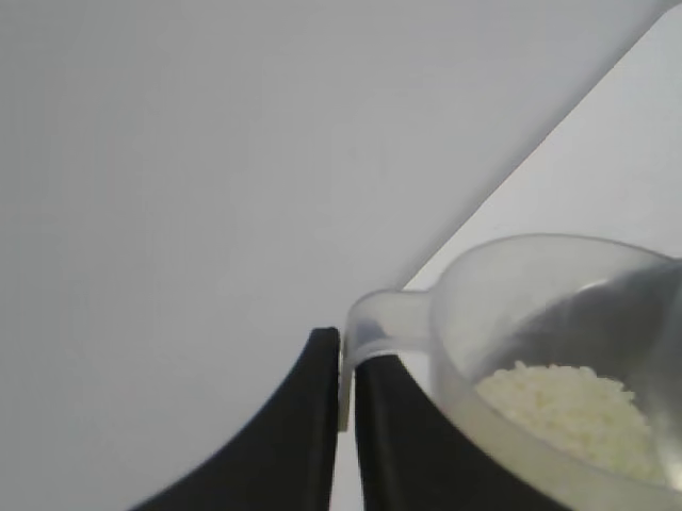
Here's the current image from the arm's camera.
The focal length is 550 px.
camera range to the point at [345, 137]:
41.1 centimetres.
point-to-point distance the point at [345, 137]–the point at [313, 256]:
9.2 centimetres.
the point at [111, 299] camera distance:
34.0 centimetres.
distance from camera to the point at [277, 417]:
8.3 centimetres.
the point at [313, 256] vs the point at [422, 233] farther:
The point at [422, 233].
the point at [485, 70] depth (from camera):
46.3 centimetres.
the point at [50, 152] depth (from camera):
32.3 centimetres.
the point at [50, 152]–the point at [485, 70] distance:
33.4 centimetres.
